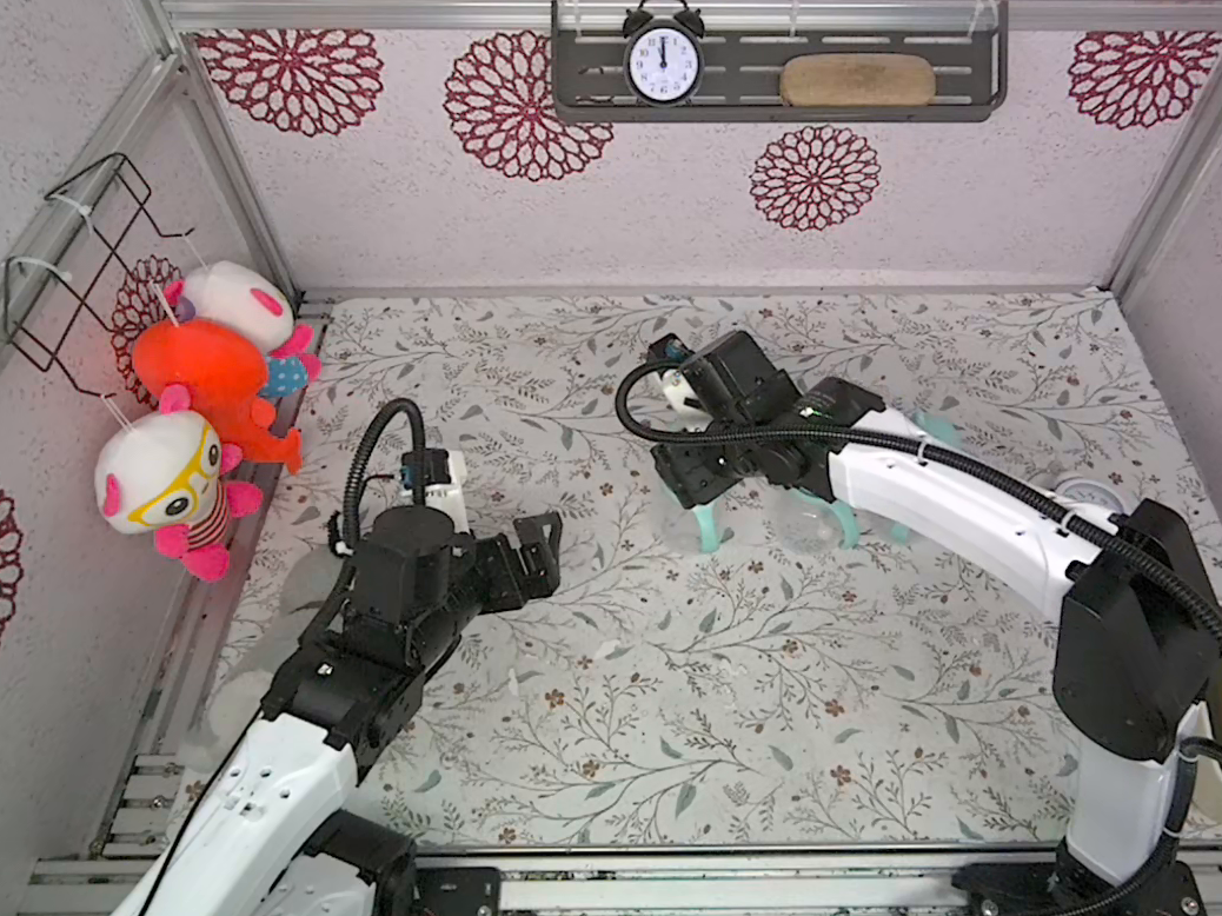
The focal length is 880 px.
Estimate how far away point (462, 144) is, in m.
1.10
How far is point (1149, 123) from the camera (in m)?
1.09
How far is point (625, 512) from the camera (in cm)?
101.7
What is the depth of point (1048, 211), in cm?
118.9
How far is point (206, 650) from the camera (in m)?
0.93
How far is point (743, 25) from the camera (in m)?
0.94
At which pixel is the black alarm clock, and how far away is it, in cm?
(663, 35), 90.9 cm
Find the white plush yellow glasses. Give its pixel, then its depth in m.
(167, 469), 0.818 m
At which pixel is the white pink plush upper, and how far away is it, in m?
(244, 294), 0.952 m
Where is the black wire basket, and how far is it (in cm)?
(52, 287), 76.3 cm
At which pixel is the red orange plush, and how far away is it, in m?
(224, 383), 0.913 m
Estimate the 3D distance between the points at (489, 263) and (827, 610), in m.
0.66
